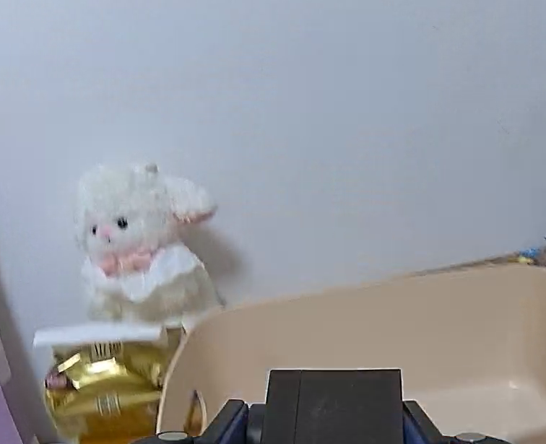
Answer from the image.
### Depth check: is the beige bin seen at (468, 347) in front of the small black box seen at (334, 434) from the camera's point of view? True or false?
False

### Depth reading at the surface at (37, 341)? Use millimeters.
470 millimetres

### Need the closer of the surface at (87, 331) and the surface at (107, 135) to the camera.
The surface at (87, 331)

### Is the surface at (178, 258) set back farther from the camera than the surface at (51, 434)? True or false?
False

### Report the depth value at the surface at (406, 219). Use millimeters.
705 millimetres

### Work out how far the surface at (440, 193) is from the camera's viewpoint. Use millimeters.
701 millimetres

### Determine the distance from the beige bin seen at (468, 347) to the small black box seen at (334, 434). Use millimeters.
354 millimetres

